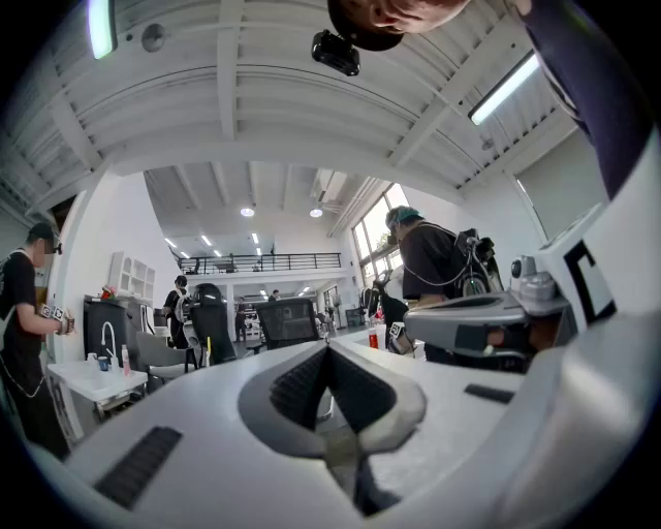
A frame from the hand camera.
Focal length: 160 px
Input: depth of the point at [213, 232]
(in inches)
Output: The point at [213, 232] sits about 225.2 inches away.
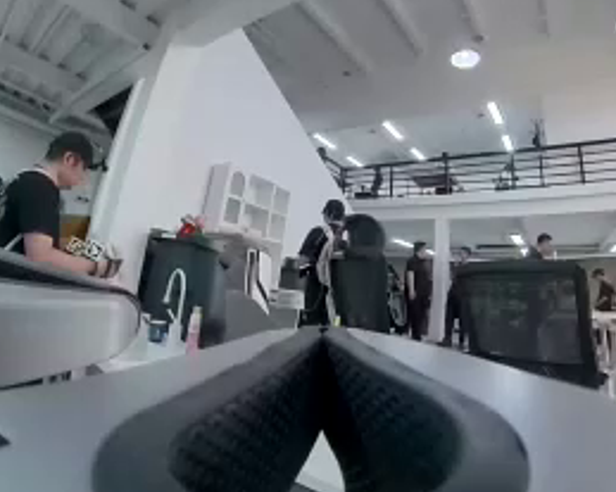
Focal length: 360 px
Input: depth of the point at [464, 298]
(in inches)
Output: The point at [464, 298] sits about 48.2 inches away.
